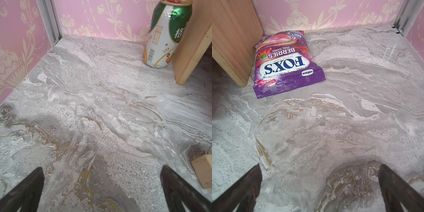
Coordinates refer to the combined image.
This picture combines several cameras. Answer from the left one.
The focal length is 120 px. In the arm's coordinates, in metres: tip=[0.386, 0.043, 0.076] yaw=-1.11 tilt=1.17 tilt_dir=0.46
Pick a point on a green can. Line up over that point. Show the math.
Green can: pixel (167, 33)
Where the gripper would land: (102, 185)
Error right in the image: about 0.120 m
Error up in the image: about 0.213 m
Image right, in the arm's axes = (cos(yaw), sin(yaw)) = (cos(-1.11), sin(-1.11)) = (0.445, -0.896)
Image up, in the arm's axes = (-sin(yaw), cos(yaw)) = (0.896, 0.445)
Move = error right * image right + error up * image up = 0.120 * (0.445, -0.896) + 0.213 * (0.896, 0.445) = (0.244, -0.013) m
Goal = tip + move = (0.386, 0.043) + (0.244, -0.013) = (0.630, 0.030) m
Distance to move = sqrt(0.244^2 + (-0.013)^2) = 0.244 m
Lined up before moving (within 0.02 m)? 0.244 >= 0.02, so no
